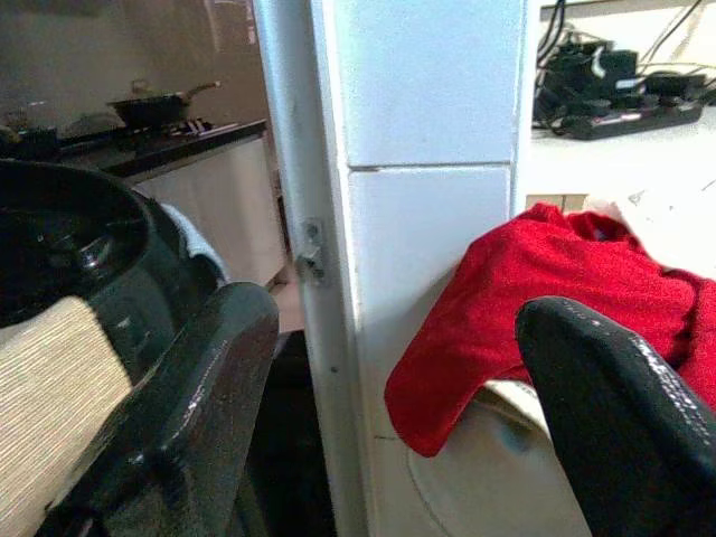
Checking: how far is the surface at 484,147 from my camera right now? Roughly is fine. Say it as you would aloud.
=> thirteen inches
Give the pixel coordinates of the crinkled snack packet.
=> no crinkled snack packet visible
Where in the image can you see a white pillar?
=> 425,168
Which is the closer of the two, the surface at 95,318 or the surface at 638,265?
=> the surface at 95,318
